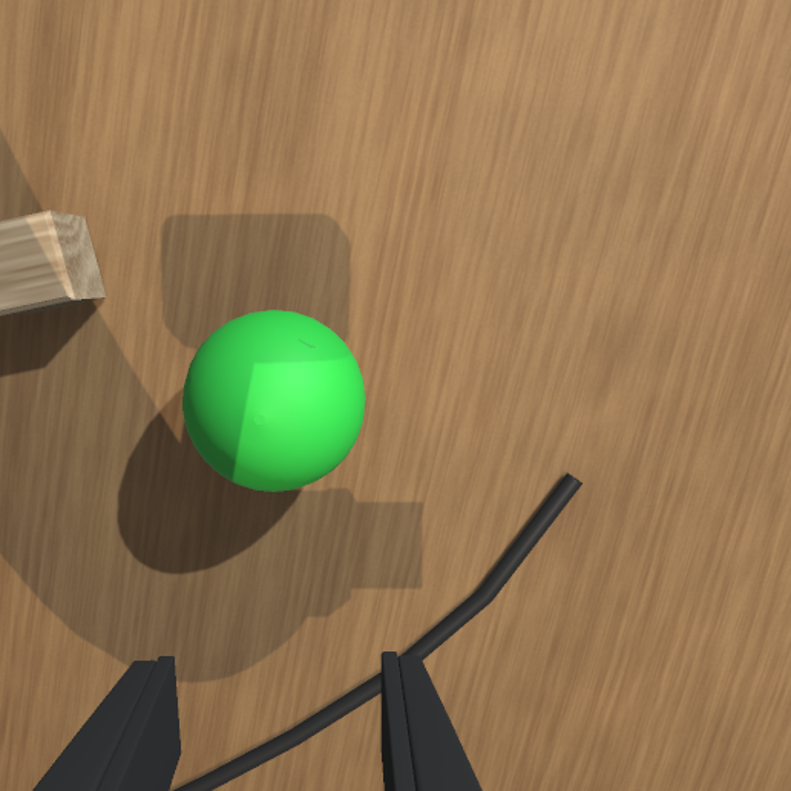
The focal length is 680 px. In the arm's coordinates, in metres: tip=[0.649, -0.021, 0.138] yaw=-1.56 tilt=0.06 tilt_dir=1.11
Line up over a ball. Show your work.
Ball: pixel (273, 400)
Where the gripper would land: (328, 502)
Offset right in the image ~ -0.008 m
Offset up in the image ~ 0.036 m
Image right, in the arm's axes = (cos(yaw), sin(yaw)) = (cos(-1.56), sin(-1.56)) = (0.011, -1.000)
Image up, in the arm's axes = (-sin(yaw), cos(yaw)) = (1.000, 0.011)
Move = offset right * image right + offset up * image up = -0.008 * (0.011, -1.000) + 0.036 * (1.000, 0.011) = (0.036, 0.008) m
Goal = tip + move = (0.649, -0.021) + (0.036, 0.008) = (0.685, -0.013) m
Distance to move = sqrt(0.036**2 + 0.008**2) = 0.037 m
Already lined up (within 0.02 m)? 0.037 >= 0.02, so no
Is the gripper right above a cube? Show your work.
Cube: pixel (36, 262)
Where the gripper would land: (328, 502)
Offset right in the image ~ -0.065 m
Offset up in the image ~ 0.065 m
Image right, in the arm's axes = (cos(yaw), sin(yaw)) = (cos(-1.56), sin(-1.56)) = (0.011, -1.000)
Image up, in the arm's axes = (-sin(yaw), cos(yaw)) = (1.000, 0.011)
Move = offset right * image right + offset up * image up = -0.065 * (0.011, -1.000) + 0.065 * (1.000, 0.011) = (0.064, 0.066) m
Goal = tip + move = (0.649, -0.021) + (0.064, 0.066) = (0.713, 0.045) m
Distance to move = sqrt(0.064**2 + 0.066**2) = 0.092 m
Lined up (within 0.02 m)? 0.092 >= 0.02, so no
